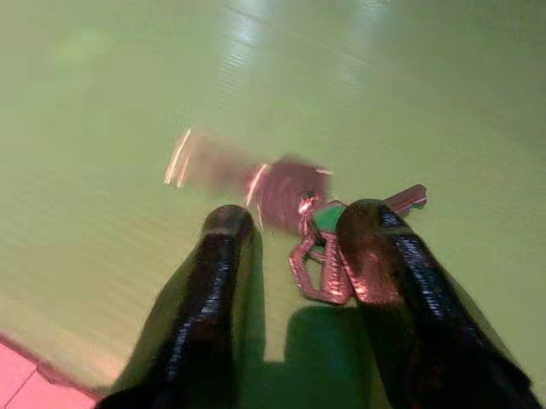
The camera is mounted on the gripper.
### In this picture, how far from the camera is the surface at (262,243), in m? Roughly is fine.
0.12 meters

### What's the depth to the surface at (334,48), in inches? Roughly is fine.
7 inches

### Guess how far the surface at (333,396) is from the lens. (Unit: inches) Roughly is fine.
3 inches

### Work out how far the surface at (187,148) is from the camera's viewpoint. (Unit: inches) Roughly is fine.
5 inches

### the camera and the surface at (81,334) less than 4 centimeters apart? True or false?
False

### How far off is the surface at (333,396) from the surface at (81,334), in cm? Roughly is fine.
7 centimeters

